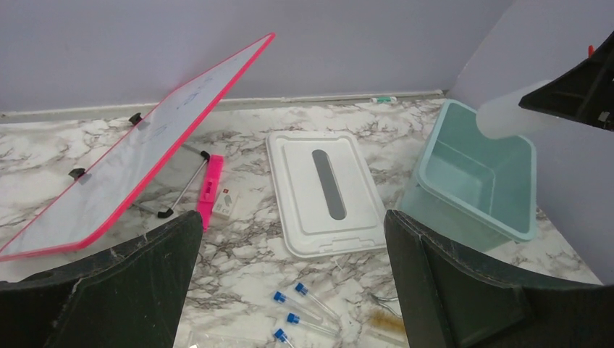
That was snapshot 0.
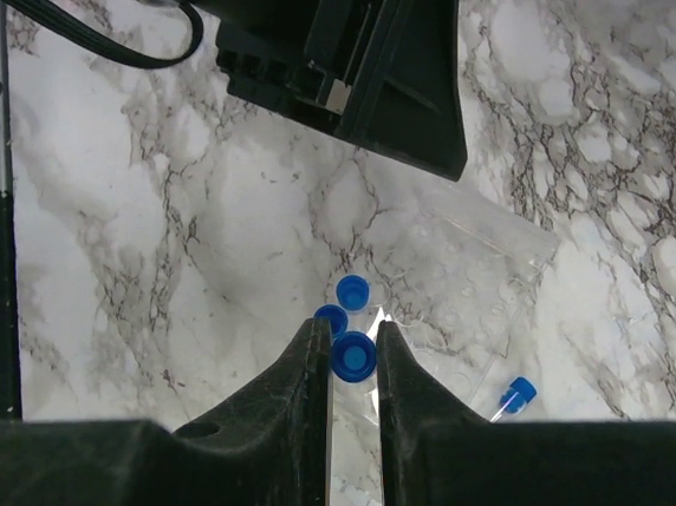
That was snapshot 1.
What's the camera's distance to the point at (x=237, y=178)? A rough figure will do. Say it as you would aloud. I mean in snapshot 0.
sixty centimetres
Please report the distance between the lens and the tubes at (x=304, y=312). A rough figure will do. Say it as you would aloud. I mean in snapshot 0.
forty-nine centimetres
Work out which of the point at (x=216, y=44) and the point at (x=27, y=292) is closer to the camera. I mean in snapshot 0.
the point at (x=27, y=292)
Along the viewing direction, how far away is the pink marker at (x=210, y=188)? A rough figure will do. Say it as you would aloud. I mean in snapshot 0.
fifty-six centimetres
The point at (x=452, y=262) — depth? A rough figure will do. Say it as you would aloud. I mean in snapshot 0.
eight centimetres
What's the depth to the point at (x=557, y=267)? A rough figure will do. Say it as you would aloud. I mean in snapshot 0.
sixty-seven centimetres
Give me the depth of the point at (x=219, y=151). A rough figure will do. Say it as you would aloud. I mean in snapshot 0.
sixty-three centimetres
